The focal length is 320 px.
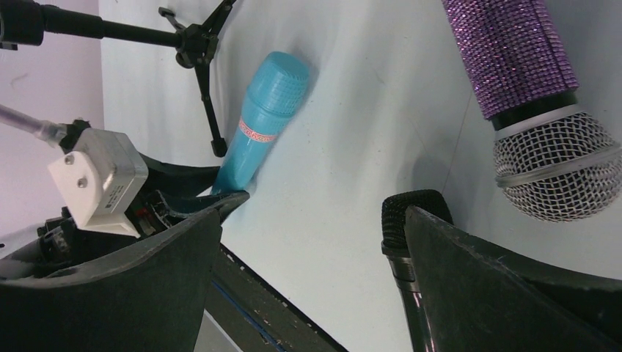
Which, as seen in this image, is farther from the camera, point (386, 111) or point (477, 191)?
point (386, 111)

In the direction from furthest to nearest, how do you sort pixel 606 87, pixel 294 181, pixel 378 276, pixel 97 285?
pixel 294 181 > pixel 378 276 > pixel 606 87 > pixel 97 285

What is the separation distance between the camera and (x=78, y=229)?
0.774 feet

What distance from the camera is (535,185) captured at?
0.463 ft

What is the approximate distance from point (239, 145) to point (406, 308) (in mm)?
193

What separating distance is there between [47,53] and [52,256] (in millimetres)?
554

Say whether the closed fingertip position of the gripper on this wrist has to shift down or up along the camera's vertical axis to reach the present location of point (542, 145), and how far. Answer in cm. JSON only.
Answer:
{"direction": "up", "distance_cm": 3.1}

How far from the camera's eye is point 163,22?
426 mm

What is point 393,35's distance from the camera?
22.1cm

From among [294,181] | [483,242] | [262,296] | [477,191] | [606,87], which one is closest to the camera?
[483,242]

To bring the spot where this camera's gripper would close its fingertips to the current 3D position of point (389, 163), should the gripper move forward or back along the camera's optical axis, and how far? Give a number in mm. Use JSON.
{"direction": "forward", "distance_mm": 90}

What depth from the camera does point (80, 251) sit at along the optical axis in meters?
0.233

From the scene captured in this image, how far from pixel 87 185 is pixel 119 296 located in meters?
0.146

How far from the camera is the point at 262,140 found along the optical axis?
28.1 cm

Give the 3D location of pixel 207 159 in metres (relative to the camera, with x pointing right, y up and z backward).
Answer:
(-0.137, 0.023, -0.408)

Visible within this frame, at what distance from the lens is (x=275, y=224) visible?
33.7 centimetres

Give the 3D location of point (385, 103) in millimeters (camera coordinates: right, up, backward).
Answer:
(53, 55, -234)

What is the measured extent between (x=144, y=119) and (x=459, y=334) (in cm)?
54.8

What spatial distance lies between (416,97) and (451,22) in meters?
0.055

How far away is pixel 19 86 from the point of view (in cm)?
57.6

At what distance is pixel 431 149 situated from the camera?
0.710 feet

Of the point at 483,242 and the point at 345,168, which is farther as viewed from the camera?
the point at 345,168

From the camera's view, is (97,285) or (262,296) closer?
(97,285)

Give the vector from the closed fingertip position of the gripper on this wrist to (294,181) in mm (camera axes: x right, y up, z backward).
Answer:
(-18, 13, -159)

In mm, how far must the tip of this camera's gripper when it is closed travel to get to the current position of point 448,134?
116

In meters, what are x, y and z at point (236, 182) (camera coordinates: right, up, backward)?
(-0.078, -0.006, -0.320)
